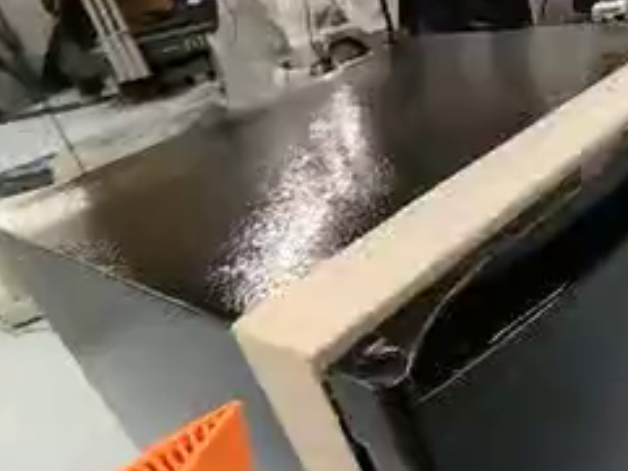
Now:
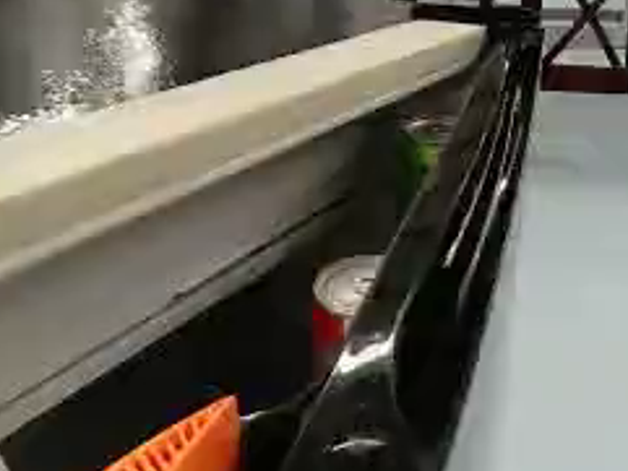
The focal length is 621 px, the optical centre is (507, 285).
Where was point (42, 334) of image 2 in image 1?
hidden
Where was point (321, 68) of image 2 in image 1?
[623, 98]
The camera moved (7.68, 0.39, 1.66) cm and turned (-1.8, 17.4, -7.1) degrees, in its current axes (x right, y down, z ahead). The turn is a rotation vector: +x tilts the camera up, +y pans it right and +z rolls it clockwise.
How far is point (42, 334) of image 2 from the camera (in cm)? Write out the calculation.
Match in image 1: hidden, so can't triangulate
Estimated depth: about 31.3 cm
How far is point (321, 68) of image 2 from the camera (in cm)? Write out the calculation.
Match in image 1: (623, 98)
Lens distortion: small
With the camera's turn undone = (623, 98) rotated by (1.8, -17.4, 7.1) degrees = (457, 84)
Parallax in x = 457 - 321 = 136 px
Pixels from centre = 457 - 507 = -50 px
Depth = (focal length * move right - pixels from centre * move ahead) / parallax = (621 * 7.68 - (-50) * 1.66) / 136 = (4769.28 - (-83)) / 136 = 4852.28 / 136 = 35.7 cm
